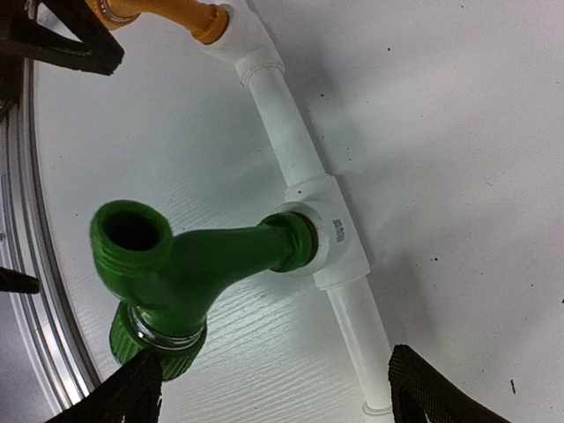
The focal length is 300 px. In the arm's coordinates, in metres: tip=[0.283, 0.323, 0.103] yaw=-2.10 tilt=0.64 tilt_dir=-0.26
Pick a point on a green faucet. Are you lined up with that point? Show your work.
Green faucet: at (167, 278)
Spot straight below the gripper: (310, 310)
Offset right in the image ≈ -0.028 m
Offset up in the image ≈ 0.030 m
Image right, in the arm's axes = (cos(yaw), sin(yaw)) = (cos(-2.10), sin(-2.10)) = (-0.505, -0.863)
Image up, in the arm's axes = (-sin(yaw), cos(yaw)) = (0.863, -0.505)
Move = offset right × image right + offset up × image up = -0.028 × (-0.505, -0.863) + 0.030 × (0.863, -0.505) = (0.040, 0.009) m
New position = tip + move = (0.283, 0.323) + (0.040, 0.009) = (0.323, 0.332) m
Distance to move = √(0.040² + 0.009²) = 0.041 m
Lined up (within 0.02 m)? 0.041 ≥ 0.02, so no
